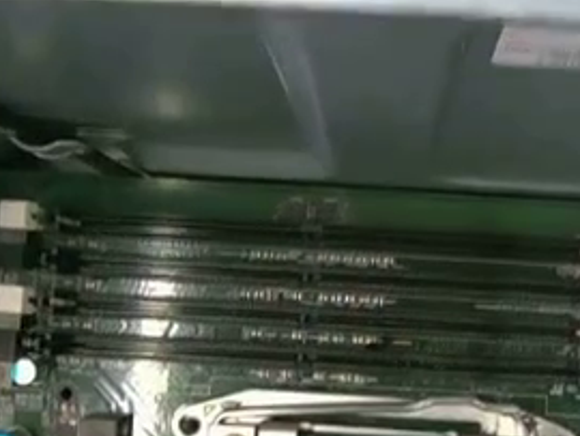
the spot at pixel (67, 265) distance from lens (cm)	22.0
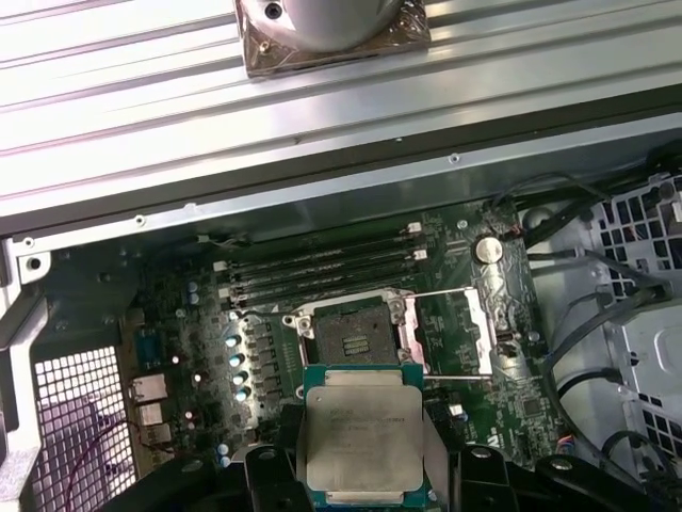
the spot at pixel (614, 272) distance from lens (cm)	32.2
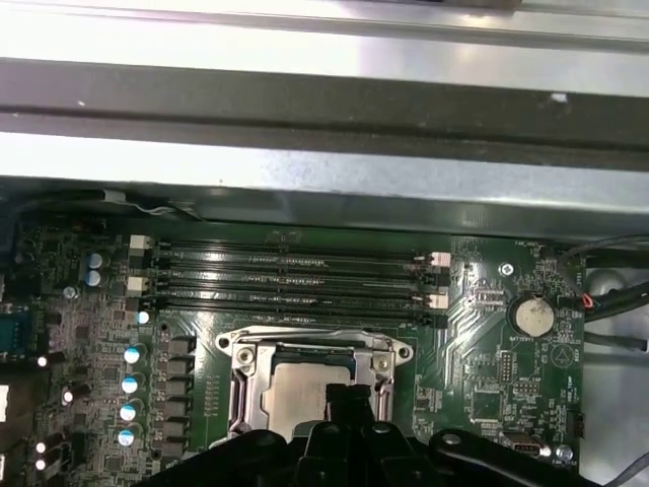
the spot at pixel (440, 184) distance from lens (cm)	6.4
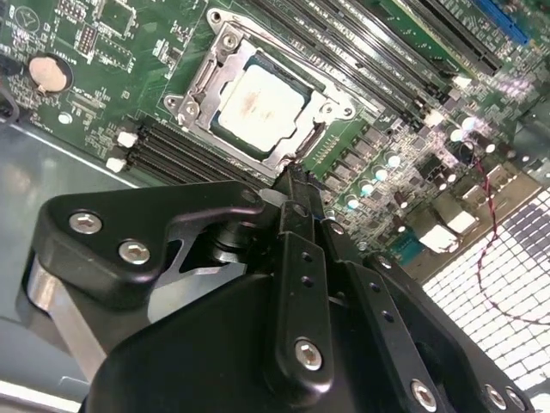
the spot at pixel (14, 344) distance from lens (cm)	12.3
